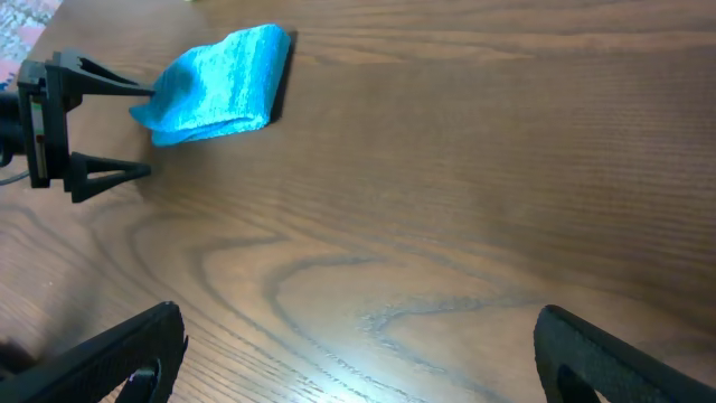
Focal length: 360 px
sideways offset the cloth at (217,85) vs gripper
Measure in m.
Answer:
Left: 0.141 m.
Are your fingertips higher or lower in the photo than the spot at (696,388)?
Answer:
Higher.
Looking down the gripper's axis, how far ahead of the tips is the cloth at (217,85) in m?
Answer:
0.308 m.
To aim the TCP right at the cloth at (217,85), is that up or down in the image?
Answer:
Up.
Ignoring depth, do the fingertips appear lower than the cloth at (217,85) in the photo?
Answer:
Yes.
